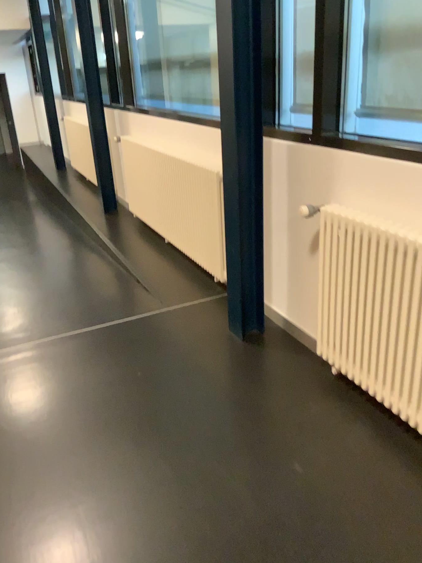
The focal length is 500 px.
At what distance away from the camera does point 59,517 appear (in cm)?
176

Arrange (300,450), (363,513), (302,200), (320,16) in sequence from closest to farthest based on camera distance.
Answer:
(363,513) → (300,450) → (320,16) → (302,200)

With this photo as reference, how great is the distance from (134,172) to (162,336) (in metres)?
2.25

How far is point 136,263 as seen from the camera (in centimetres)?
409

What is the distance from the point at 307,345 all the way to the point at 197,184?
136cm

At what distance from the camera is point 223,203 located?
9.09 feet

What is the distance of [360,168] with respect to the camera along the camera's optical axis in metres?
2.03

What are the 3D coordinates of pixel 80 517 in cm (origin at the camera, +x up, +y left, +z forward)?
(-83, 46, 175)

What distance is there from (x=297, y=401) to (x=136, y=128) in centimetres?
323

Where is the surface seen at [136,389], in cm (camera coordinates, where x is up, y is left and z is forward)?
(-54, 37, 246)

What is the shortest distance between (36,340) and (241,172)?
1.60m

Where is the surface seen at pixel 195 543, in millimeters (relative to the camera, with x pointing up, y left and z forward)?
(-859, 52, 1632)

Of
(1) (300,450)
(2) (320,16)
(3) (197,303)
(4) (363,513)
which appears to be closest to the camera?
(4) (363,513)

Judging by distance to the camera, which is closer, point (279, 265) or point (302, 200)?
point (302, 200)

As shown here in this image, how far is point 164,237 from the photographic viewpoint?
4.35m

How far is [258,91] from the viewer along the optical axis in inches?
93.1

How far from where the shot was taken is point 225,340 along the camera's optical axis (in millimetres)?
2880

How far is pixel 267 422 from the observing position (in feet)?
7.14

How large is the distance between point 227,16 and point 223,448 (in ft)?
6.15

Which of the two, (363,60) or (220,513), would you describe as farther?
(363,60)

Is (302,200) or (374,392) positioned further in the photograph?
(302,200)

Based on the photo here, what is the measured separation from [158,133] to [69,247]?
1.56 metres

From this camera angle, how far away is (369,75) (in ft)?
7.18
